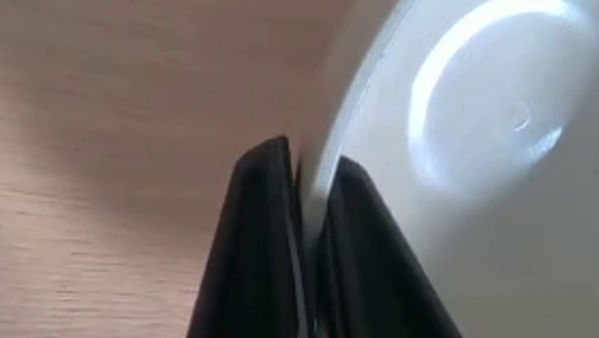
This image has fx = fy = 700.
Query: What's the depth to the spot at pixel (482, 163) in m? Number only.
Result: 0.18
Query: What is the depth value of the spot at pixel (544, 67) in m? Number only.
Result: 0.17
Query: Could you tell me how far apart the spot at pixel (482, 163) and the spot at pixel (544, 67) really are in m? Number only.
Result: 0.03
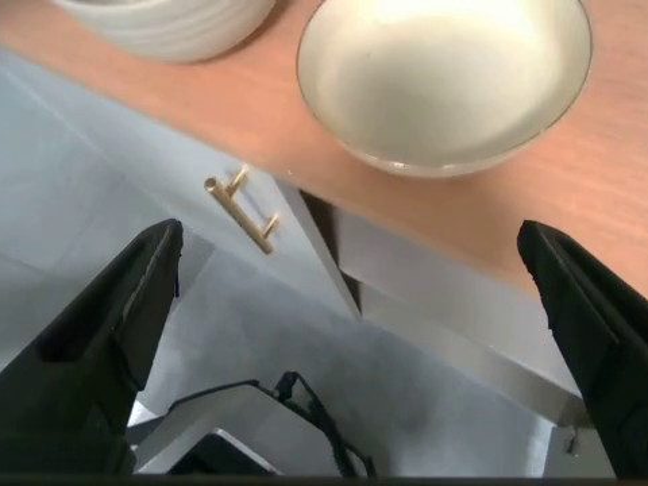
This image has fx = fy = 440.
Query: What's the depth to the spot at pixel (263, 66) in m? Number only.
Result: 0.27
Query: What is the depth value of the shallow bowl located at (444, 74) in m? Number only.
Result: 0.25
Query: Could you tell me how far apart the spot at pixel (492, 220) and the shallow bowl located at (444, 74) really are in m? Number only.
Result: 0.09
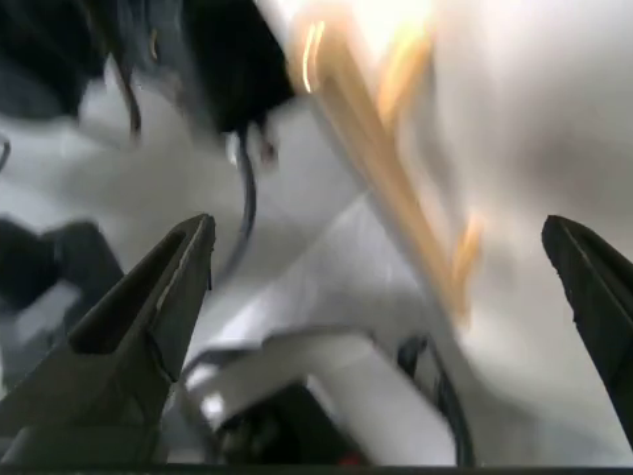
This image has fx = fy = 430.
Query: What's the depth to the spot at pixel (427, 403) in m? Number only.
Result: 0.67
Query: What is the depth value of the spot at pixel (398, 408) in m? Number only.
Result: 0.66
Query: Could you tell me how far apart the spot at pixel (398, 408) and the spot at pixel (293, 404) really are in m? Number only.
Result: 0.17
